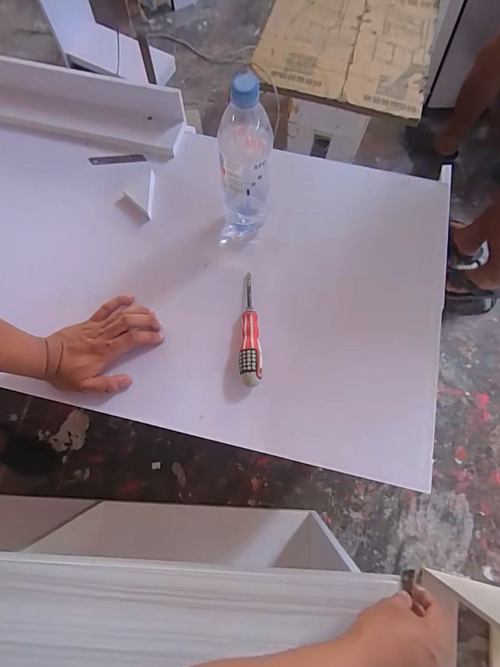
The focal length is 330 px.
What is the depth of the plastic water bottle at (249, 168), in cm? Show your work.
Opposite edges: (245, 71), (244, 241)
Actual span across the line of sight ≈ 24.1 cm
Span in the image = √((245 - 244)² + (241 - 71)²) = 170 px
Distance = focal length · actual span / span in the image = 330 · 24.1 / 170 = 46.8 cm
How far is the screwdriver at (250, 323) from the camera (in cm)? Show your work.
Opposite edges: (250, 274), (250, 387)
Actual span across the line of sight ≈ 17.3 cm
Span in the image = 387 - 274 = 113 px
Distance = focal length · actual span / span in the image = 330 · 17.3 / 113 = 50.5 cm
